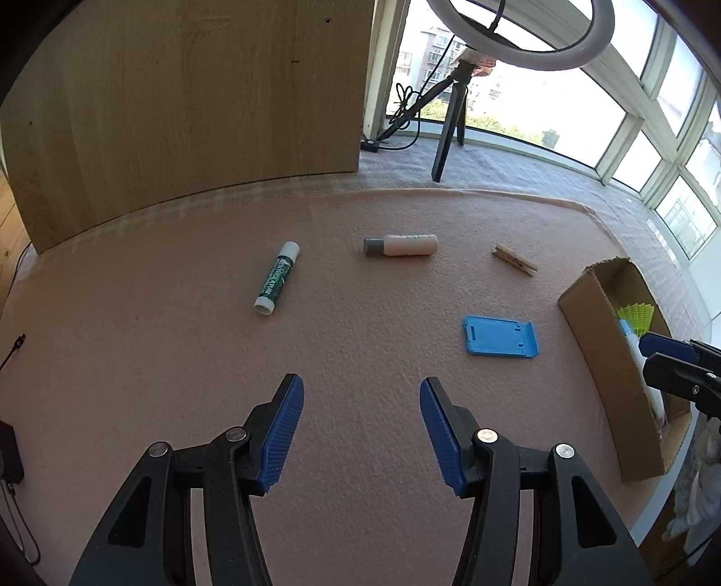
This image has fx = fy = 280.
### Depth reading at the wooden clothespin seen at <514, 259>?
0.283 m.

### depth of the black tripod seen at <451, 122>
0.318 m.

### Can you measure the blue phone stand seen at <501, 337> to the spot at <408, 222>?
0.159 m.

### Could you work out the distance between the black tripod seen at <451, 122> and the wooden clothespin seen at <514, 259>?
0.218 m.

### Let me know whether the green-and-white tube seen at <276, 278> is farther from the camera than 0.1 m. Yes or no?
Yes.

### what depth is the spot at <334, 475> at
0.160 m.

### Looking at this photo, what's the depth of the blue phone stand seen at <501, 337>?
0.230 m.

